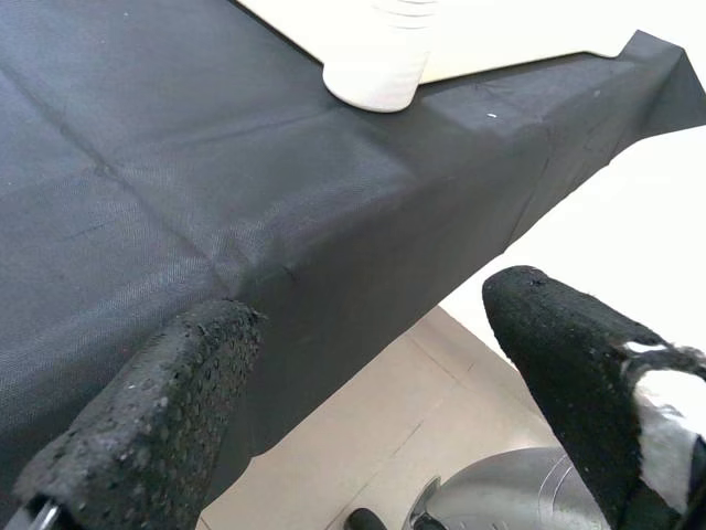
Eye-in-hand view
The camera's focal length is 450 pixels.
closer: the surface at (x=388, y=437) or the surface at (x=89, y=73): the surface at (x=89, y=73)
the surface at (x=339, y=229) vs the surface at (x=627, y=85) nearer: the surface at (x=339, y=229)
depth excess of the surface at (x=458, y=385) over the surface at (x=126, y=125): 781 millimetres
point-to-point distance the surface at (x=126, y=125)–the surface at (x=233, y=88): 69 millimetres
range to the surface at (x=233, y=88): 265 millimetres
